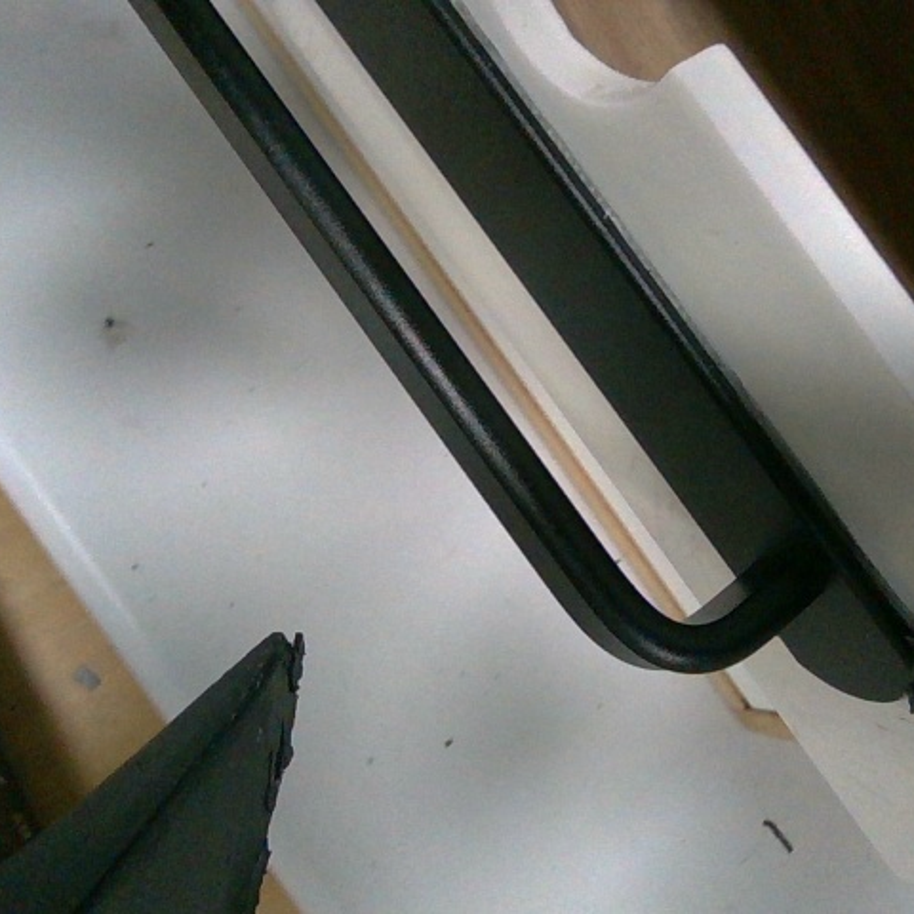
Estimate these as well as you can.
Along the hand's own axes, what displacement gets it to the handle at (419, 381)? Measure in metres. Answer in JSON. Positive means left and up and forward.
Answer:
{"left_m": 0.019, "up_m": 0.033, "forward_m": 0.009}
